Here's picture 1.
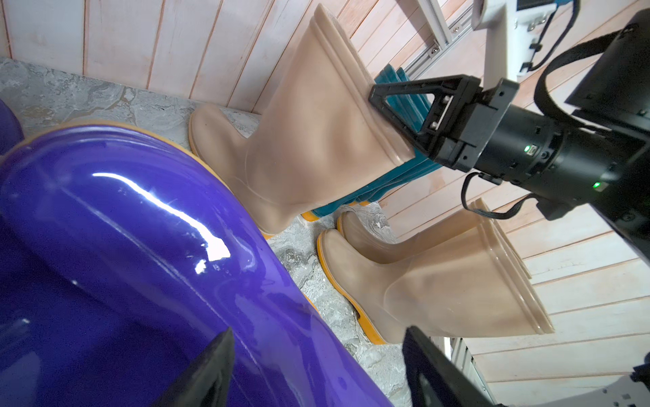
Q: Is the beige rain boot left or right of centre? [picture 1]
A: right
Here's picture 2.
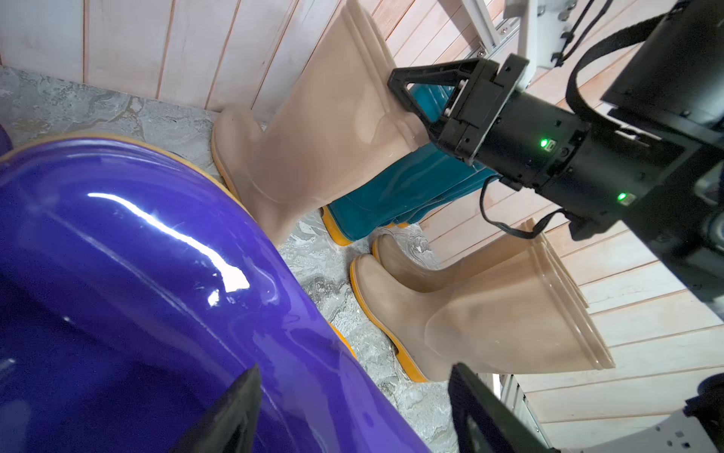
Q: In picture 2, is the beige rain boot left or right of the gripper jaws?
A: right
